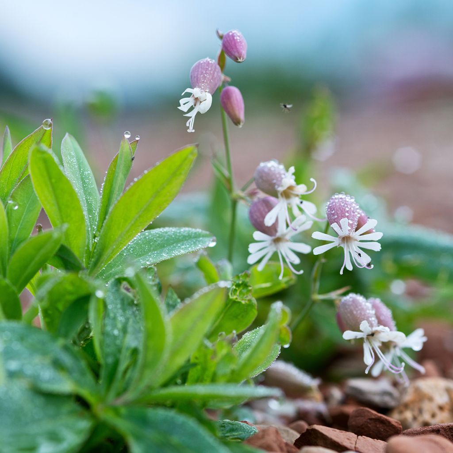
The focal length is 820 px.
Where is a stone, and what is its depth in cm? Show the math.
Location: (373, 424)
Edge pixels: (349, 418), (401, 431)
Span in the image = √((401 - 349)² + (431 - 418)²) = 54 px
Real span ≈ 1.4 cm
Depth = focal length × real span / span in the image = 820 × 1.4 / 54 = 21.3 cm
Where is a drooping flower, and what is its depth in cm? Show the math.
Location: (397, 344)
Edge pixels: (378, 298), (408, 381)
Span in the image = √((408 - 378)² + (381 - 298)²) = 88 px
Real span ≈ 2.3 cm
Depth = focal length × real span / span in the image = 820 × 2.3 / 88 = 21.4 cm
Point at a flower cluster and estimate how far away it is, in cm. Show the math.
Location: (213, 80)
Edge pixels: (193, 131), (238, 31)
Span in the image = √((238 - 193)² + (131 - 31)²) = 110 px
Real span ≈ 2.9 cm
Depth = focal length × real span / span in the image = 820 × 2.9 / 110 = 21.6 cm
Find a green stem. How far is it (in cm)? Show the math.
Location: (229, 183)
Edge pixels: (221, 87), (231, 261)
Span in the image = √((231 - 221)² + (261 - 87)²) = 174 px
Real span ≈ 5.2 cm
Depth = focal length × real span / span in the image = 820 × 5.2 / 174 = 24.5 cm
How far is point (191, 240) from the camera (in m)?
0.210
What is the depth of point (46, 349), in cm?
16.7
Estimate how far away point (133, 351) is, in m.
0.179
